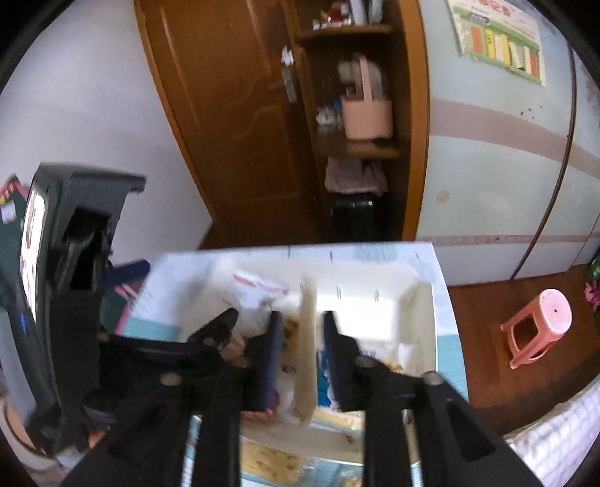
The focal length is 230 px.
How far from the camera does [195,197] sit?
1.457m

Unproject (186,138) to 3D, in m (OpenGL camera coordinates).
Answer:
(-0.733, 0.768, -1.199)

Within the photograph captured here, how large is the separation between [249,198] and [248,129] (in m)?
0.501

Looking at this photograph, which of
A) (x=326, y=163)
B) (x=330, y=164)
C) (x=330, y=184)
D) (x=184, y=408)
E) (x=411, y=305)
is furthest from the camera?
(x=326, y=163)

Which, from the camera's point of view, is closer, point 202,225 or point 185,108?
point 185,108

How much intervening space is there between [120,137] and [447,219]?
1.525 meters

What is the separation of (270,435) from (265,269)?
0.243 metres

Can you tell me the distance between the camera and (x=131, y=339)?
94mm

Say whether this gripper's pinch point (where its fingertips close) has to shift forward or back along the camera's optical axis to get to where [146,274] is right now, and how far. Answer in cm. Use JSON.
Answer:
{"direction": "forward", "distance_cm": 4.7}

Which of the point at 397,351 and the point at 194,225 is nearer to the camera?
the point at 397,351

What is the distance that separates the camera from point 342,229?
111.8 centimetres

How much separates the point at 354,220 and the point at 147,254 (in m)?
1.095

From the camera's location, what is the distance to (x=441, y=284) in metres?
0.339

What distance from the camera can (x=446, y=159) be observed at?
0.559m

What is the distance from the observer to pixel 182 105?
1.027 metres

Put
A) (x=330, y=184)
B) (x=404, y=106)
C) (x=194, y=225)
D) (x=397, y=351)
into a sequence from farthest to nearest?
1. (x=194, y=225)
2. (x=330, y=184)
3. (x=404, y=106)
4. (x=397, y=351)

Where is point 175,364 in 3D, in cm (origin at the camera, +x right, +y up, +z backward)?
(-6.7, -5.7, -10.0)

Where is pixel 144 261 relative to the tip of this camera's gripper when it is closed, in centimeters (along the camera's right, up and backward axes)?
(-14.5, 3.3, -4.7)

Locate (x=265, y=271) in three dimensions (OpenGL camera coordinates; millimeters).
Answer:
(-55, -21, -356)

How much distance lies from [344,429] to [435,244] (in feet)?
2.727

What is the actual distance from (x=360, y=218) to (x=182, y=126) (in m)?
1.217

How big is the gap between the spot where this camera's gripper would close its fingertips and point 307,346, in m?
0.018

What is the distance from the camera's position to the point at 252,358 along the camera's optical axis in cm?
8.2

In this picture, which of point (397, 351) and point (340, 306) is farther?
point (340, 306)

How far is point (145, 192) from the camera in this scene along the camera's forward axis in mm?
1004

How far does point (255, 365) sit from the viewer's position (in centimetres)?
7.8

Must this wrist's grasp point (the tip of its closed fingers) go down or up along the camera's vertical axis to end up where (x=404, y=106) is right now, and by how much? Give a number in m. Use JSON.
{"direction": "up", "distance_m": 0.467}
